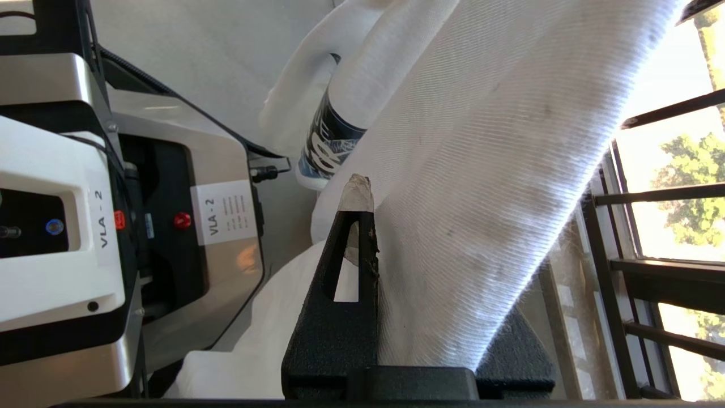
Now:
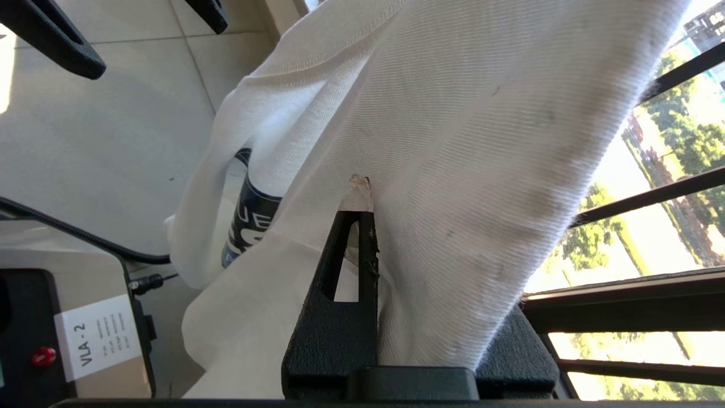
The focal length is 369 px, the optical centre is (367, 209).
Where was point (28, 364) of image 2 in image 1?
[171, 224]
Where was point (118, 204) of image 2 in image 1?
[237, 95]
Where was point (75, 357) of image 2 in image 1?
[205, 226]
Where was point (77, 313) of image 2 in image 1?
[208, 188]
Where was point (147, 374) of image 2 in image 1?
[260, 253]
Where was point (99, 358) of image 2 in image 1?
[223, 232]
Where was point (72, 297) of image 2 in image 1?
[204, 174]
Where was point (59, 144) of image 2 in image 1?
[191, 29]
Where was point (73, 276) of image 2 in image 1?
[206, 155]
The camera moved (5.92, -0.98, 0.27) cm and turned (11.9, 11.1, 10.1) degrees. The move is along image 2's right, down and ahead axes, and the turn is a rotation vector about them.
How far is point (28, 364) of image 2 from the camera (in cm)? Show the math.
Same point in image 1: (171, 224)
Lens distortion: too large to triangulate
Estimated depth ≈ 49.9 cm
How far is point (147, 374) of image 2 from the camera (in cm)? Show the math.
Same point in image 1: (260, 253)
Lens distortion: small
Without the rotation = (260, 253) rotated by (-11.9, -11.1, -10.1) degrees = (187, 369)
Shift in x = 187 − 147 = 40 px
Pixels from centre = 187 − 367 = -180 px
Depth = (focal length × move right − pixels from centre × move ahead) ÷ shift = (369 × 5.92 − (-180) × 0.27) ÷ 40 = (2184.48 − (-48.6)) ÷ 40 = 2233.08 ÷ 40 = 55.8 cm
